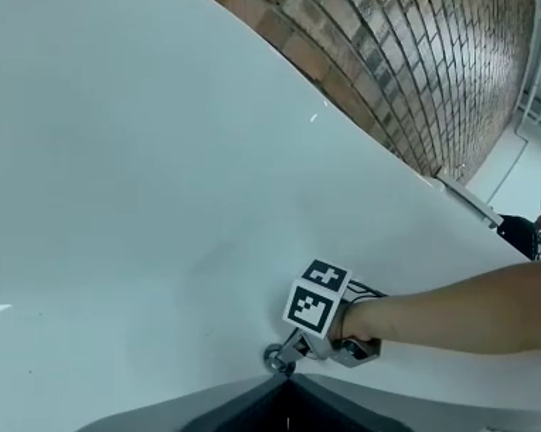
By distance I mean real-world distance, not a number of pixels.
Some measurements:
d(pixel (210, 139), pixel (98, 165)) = 147 mm
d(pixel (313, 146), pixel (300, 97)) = 94 mm
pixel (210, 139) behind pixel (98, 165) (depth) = 80 mm
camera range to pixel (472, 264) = 322 mm
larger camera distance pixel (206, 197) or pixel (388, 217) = pixel (388, 217)
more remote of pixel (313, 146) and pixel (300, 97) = pixel (313, 146)
